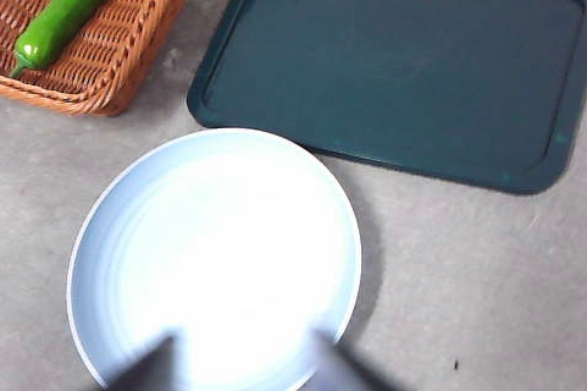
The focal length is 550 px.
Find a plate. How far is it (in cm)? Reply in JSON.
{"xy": [221, 246], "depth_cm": 38.3}
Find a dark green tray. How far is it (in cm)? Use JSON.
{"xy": [444, 75], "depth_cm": 37.7}
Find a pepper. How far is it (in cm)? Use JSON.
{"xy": [39, 45], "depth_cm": 44.6}
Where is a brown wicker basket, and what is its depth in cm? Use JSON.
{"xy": [134, 33], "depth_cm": 39.2}
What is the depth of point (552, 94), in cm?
35.2
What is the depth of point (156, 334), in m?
0.373
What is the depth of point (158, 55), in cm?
46.0
